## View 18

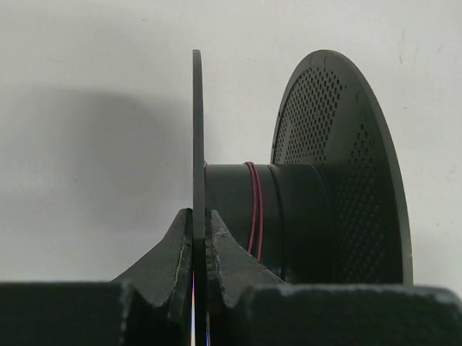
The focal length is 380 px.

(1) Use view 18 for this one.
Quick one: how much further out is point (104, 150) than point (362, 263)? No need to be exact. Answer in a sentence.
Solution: From the camera, point (104, 150) is more distant than point (362, 263) by 17 centimetres.
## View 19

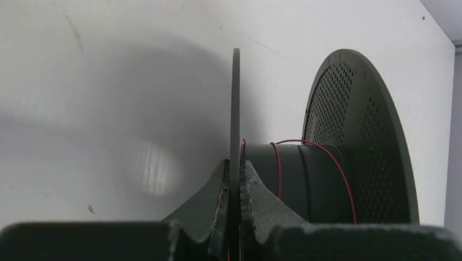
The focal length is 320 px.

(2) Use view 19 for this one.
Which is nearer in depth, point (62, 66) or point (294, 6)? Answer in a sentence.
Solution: Comparing how far point (62, 66) and point (294, 6) are from the camera, the nearer is point (62, 66).
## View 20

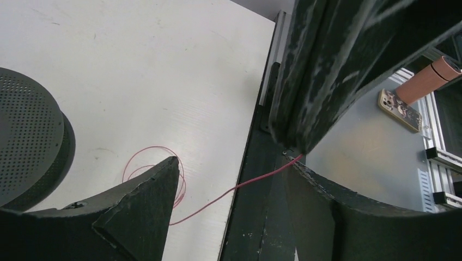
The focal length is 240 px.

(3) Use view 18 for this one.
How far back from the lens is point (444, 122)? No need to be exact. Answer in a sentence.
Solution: Relative to the camera, point (444, 122) sits at a depth of 58 centimetres.
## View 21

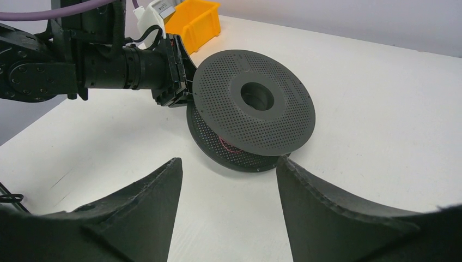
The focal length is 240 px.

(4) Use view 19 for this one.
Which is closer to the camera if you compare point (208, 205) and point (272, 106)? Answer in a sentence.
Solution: Measured from the camera, the closer of point (208, 205) and point (272, 106) is point (208, 205).
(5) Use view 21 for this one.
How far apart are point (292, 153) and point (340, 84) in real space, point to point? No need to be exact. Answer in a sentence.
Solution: The distance from point (292, 153) to point (340, 84) is 21 centimetres.
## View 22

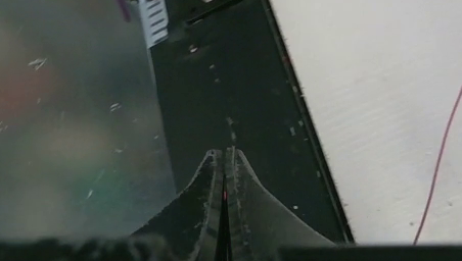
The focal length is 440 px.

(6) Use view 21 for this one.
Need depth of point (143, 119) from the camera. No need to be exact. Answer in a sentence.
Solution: The image puts point (143, 119) at a depth of 50 centimetres.
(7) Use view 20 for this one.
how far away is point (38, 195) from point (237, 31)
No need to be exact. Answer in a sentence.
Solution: Going straight from point (237, 31) to point (38, 195) covers 52 centimetres.
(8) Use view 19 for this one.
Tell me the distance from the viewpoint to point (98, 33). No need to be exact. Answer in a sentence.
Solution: Point (98, 33) sits 22 centimetres from the camera.
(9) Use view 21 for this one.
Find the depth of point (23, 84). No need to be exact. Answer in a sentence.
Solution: The image puts point (23, 84) at a depth of 23 centimetres.
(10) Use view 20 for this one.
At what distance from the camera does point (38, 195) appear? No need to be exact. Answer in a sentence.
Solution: From the lens, point (38, 195) is about 32 centimetres away.
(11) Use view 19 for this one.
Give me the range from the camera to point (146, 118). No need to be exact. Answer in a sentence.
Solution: The distance between the lens and point (146, 118) is 24 centimetres.
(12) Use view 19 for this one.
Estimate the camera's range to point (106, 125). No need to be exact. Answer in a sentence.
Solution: Point (106, 125) has a depth from the camera of 23 centimetres.
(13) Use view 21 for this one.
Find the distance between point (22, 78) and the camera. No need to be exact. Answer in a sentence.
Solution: The estimated depth of point (22, 78) from the camera is 23 centimetres.
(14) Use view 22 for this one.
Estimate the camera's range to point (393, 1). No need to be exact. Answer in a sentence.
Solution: Relative to the camera, point (393, 1) sits at a depth of 36 centimetres.
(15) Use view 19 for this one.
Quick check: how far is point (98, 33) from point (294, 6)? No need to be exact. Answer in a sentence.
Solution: As the crow flies, point (98, 33) to point (294, 6) is 23 centimetres.
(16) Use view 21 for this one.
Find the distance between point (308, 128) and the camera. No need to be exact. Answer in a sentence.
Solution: Point (308, 128) is at a depth of 36 centimetres.
